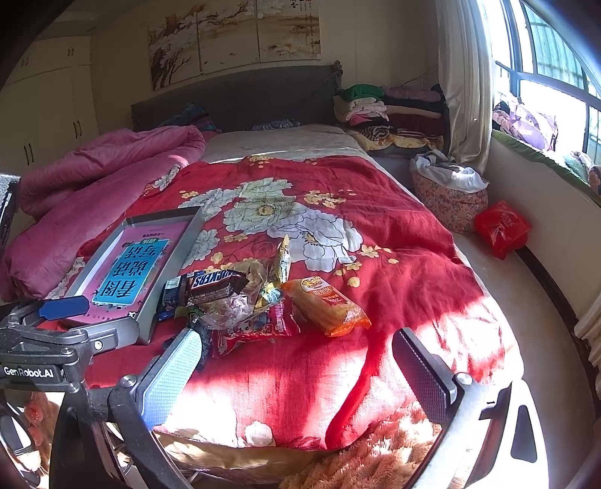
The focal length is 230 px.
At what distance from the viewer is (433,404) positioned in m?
0.06

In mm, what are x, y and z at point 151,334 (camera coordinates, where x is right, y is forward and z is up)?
(-190, 245, -93)

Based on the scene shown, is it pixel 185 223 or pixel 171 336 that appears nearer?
pixel 171 336

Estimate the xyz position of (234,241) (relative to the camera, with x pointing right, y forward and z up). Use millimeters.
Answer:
(-102, 364, 35)

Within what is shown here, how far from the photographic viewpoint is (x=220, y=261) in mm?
337

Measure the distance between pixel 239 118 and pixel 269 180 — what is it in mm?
1692

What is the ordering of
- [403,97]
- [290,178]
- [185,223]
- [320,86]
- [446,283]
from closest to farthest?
[446,283] → [185,223] → [290,178] → [403,97] → [320,86]

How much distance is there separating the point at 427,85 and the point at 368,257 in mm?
2235

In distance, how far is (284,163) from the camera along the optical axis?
69.9 cm

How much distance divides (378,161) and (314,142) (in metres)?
0.67

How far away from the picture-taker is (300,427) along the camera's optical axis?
0.558 ft

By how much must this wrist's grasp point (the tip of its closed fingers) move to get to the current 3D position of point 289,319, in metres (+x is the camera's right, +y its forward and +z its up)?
(-0.009, 0.066, -0.012)

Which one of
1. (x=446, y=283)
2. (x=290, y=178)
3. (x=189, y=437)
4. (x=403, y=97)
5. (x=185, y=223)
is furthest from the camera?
(x=403, y=97)

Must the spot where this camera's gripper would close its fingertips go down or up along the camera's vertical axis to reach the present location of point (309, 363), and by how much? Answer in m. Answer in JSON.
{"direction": "down", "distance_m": 0.060}

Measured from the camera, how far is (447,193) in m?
1.09

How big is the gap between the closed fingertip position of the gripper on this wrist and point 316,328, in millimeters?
111

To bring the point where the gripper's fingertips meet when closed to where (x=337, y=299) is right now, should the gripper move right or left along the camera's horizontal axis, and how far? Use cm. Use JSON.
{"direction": "right", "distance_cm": 4.1}

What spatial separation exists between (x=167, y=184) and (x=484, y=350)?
892 mm

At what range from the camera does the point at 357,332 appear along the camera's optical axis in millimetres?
232

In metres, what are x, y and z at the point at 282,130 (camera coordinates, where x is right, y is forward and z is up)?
(-0.111, 1.469, 0.957)

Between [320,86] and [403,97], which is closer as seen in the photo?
[403,97]

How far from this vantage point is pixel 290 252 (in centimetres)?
33.5

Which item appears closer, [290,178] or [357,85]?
[290,178]

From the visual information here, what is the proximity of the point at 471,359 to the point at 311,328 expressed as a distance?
192mm

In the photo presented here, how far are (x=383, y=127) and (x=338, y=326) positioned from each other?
5.409 ft

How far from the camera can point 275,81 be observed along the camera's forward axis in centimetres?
162.3

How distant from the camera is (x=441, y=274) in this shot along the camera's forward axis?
0.28 m
